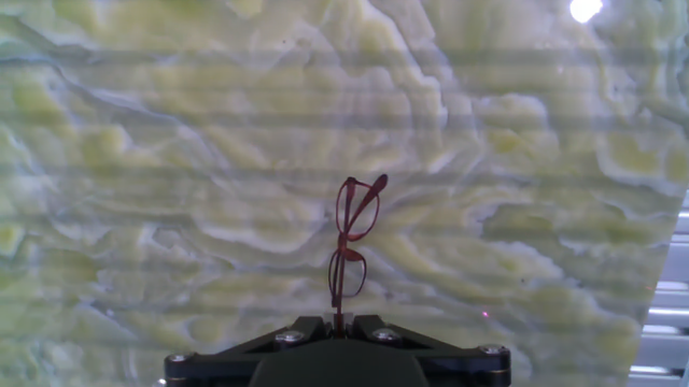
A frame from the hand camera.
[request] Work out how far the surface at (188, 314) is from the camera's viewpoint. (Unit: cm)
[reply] 40 cm or so.
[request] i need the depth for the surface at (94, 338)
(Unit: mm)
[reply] I'd estimate 416 mm.
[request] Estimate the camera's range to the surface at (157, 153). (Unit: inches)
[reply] I'd say 13 in.
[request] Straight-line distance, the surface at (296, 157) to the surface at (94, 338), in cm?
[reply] approx 25 cm
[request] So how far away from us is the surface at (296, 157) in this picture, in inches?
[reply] Roughly 13 in from the viewpoint.
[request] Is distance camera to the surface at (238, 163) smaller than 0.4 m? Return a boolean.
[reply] True
